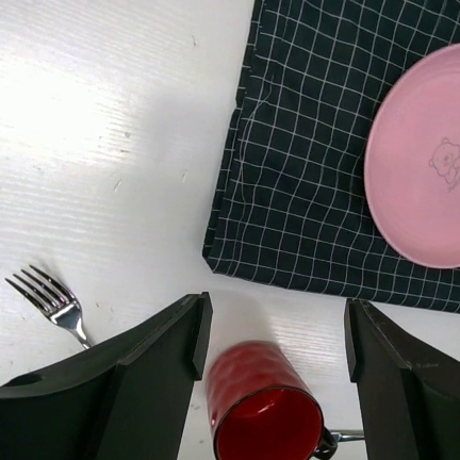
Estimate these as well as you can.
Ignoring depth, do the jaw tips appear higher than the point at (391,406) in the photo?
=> yep
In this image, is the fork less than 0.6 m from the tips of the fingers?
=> yep
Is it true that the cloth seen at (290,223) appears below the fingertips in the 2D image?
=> nope
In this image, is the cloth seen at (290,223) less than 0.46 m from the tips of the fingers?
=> yep
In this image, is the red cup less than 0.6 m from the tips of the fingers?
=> yep
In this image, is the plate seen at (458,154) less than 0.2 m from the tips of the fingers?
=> nope
